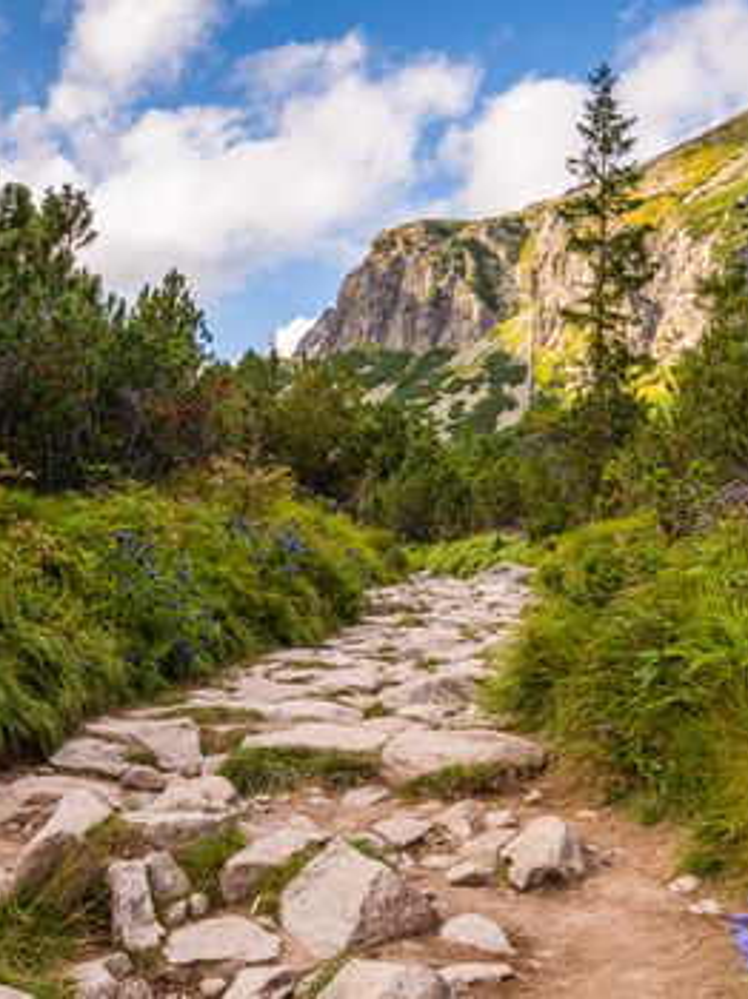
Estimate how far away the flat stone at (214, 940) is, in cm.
309.7
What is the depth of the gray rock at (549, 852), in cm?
370.7
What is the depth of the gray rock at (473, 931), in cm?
312.6
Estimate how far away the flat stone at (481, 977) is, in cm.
283.0
